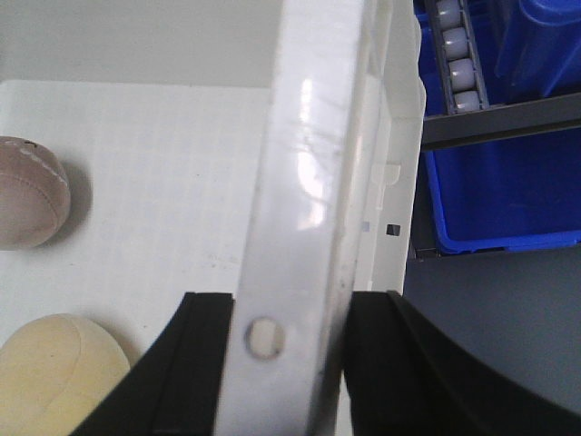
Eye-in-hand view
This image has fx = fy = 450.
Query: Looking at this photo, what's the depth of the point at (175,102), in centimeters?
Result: about 35.1 centimeters
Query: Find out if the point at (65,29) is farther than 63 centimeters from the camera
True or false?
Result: false
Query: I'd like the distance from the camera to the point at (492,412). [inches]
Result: about 2.5 inches
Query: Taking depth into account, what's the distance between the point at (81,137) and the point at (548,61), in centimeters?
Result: about 39.4 centimeters
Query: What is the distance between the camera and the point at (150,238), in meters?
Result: about 0.343 meters
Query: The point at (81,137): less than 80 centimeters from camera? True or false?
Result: true
